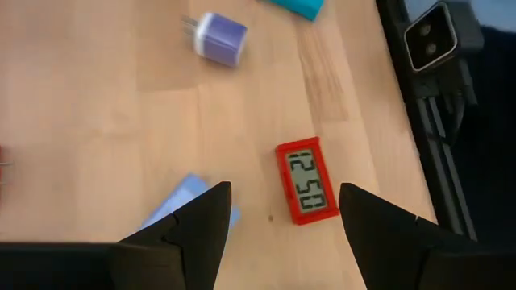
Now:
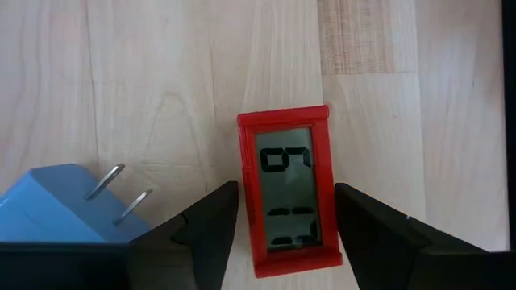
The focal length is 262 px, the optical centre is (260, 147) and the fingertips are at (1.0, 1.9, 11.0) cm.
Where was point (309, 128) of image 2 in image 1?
[311, 149]
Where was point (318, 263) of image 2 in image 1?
[327, 215]
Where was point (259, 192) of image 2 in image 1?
[292, 182]
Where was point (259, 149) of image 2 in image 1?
[289, 161]
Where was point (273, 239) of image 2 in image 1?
[303, 206]
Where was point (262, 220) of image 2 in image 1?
[296, 196]
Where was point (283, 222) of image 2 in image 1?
[307, 197]
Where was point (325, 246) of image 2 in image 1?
[329, 207]
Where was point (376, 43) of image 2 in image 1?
[338, 107]
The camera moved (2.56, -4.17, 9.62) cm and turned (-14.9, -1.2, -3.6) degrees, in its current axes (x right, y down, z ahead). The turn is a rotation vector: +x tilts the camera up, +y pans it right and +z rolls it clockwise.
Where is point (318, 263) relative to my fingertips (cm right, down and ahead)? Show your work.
Match in image 1: (327, 215)
Lens distortion: small
Without the rotation = (327, 215) rotated by (14.9, 1.2, 3.6) degrees = (328, 150)
Shift in y = 150 − 263 = -113 px
Pixels from centre = 150 − 147 = 3 px
Depth = (focal length × move down − pixels from centre × move ahead) ÷ shift = (262 × (-4.17) − 3 × 9.62) ÷ (-113) = (-1092.54 − 28.86) ÷ (-113) = -1121.4 ÷ (-113) = 9.9 cm
Right of the camera = (x − centre x) × depth ÷ focal length = (318 − 260) × 9.9 ÷ 262 = 2.2 cm
Down from the camera = (y − centre y) × depth ÷ focal length = (263 − 147) × 9.9 ÷ 262 = 4.4 cm
Offset = (right, down, depth) − fingertips = (2.2, 4.4, 9.9) − (1.0, 1.9, 11.0) = (1.2, 2.5, -1.1) cm
Between the fingers? no
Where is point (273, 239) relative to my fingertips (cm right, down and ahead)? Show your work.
Match in image 1: (303, 206)
Lens distortion: small
Without the rotation = (303, 206) rotated by (14.9, 1.2, 3.6) degrees = (306, 140)
Shift in y = 140 − 239 = -99 px
Pixels from centre = 140 − 147 = -7 px
Depth = (focal length × move down − pixels from centre × move ahead) ÷ shift = (262 × (-4.17) − (-7) × 9.62) ÷ (-99) = (-1092.54 − (-67.34)) ÷ (-99) = -1025.2 ÷ (-99) = 10.4 cm
Right of the camera = (x − centre x) × depth ÷ focal length = (273 − 260) × 10.4 ÷ 262 = 0.5 cm
Down from the camera = (y − centre y) × depth ÷ focal length = (239 − 147) × 10.4 ÷ 262 = 3.7 cm
Offset = (right, down, depth) − fingertips = (0.5, 3.7, 10.4) − (1.0, 1.9, 11.0) = (-0.5, 1.8, -0.6) cm
Between the fingers? maybe
